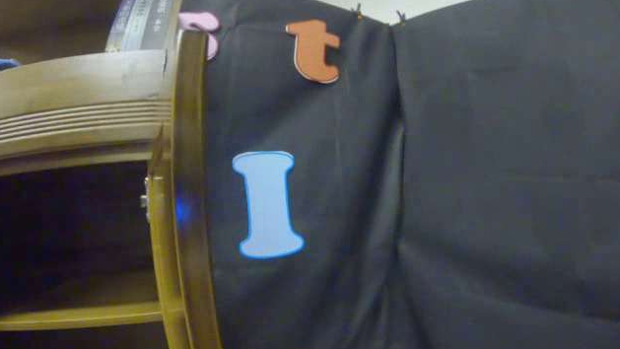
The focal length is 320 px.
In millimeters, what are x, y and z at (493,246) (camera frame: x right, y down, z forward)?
(505, 194, 741)

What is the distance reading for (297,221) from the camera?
85.7 centimetres

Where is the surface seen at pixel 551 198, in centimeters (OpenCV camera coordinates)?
(59.7, 2.3, 61.9)

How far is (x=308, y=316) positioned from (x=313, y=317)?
2.5 cm

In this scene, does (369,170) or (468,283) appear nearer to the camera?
(468,283)

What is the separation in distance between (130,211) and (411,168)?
84.7 cm

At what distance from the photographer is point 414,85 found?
1042 millimetres

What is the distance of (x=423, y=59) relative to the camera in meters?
1.011

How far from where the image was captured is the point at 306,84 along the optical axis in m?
0.940

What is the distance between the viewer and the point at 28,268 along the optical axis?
46.6 centimetres

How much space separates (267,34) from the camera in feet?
2.936

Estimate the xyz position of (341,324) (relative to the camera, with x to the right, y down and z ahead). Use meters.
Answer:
(0.109, 0.544, 0.909)

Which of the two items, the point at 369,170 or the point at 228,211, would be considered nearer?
the point at 228,211

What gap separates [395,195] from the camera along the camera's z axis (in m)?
1.033

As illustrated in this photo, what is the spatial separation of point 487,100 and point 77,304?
3.540ft

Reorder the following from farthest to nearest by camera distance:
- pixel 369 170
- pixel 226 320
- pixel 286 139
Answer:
1. pixel 369 170
2. pixel 286 139
3. pixel 226 320

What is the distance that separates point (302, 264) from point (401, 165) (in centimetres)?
51.2

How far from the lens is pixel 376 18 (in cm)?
114.6

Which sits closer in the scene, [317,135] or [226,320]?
[226,320]

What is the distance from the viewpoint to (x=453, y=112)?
2.959ft

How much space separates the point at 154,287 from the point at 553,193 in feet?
2.947

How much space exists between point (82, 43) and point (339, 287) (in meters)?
1.103

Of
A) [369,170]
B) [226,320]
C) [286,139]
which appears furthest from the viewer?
[369,170]
